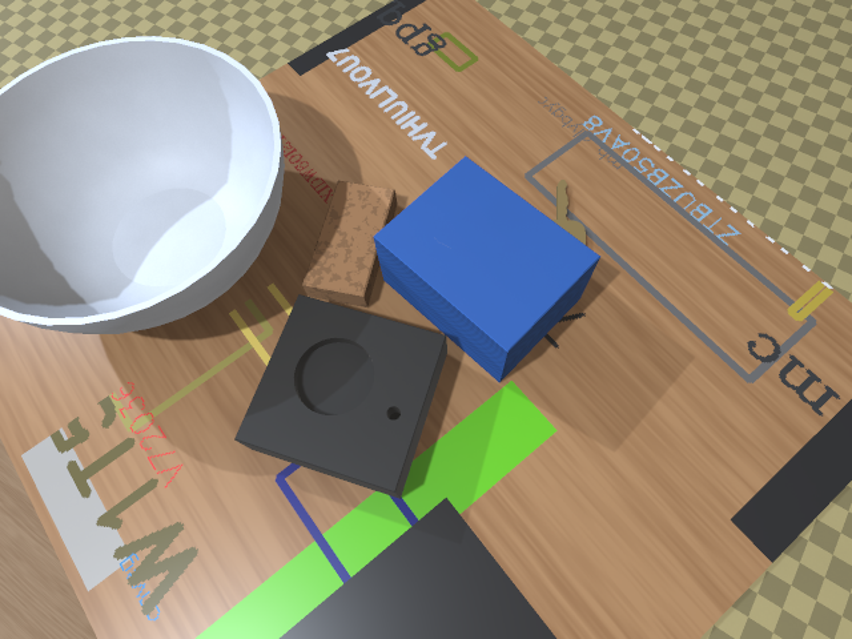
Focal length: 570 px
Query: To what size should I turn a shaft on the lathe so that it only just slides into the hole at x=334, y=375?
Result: Around 0.036m
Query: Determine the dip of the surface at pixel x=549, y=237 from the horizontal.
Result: Around 0°
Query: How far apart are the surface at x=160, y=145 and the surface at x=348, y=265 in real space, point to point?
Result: Around 0.133m
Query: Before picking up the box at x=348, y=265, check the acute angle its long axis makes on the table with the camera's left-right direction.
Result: Around 77°
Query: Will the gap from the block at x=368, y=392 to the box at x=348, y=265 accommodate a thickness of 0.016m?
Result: No
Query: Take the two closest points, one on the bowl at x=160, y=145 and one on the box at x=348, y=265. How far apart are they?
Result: Around 0.023m
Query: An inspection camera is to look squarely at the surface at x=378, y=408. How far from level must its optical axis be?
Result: Around 90°
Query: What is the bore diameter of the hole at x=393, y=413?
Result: Around 0.006m
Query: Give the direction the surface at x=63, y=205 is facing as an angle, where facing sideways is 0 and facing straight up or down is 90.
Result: Around 41°
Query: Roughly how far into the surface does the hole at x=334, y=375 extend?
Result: Around 0.006m
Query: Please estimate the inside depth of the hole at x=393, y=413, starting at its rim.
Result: Around 0.011m
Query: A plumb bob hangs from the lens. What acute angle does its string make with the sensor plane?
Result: Around 67°
